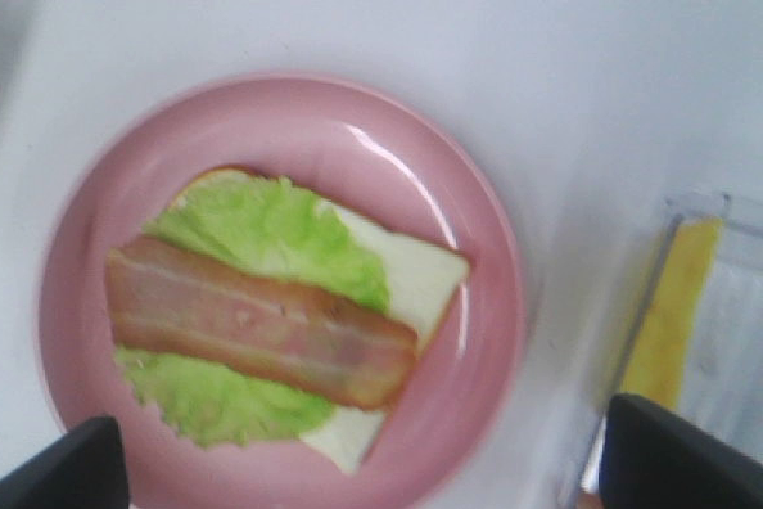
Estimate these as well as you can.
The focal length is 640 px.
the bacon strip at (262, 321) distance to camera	10.5 inches.
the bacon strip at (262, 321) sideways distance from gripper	Left 1.4 inches.
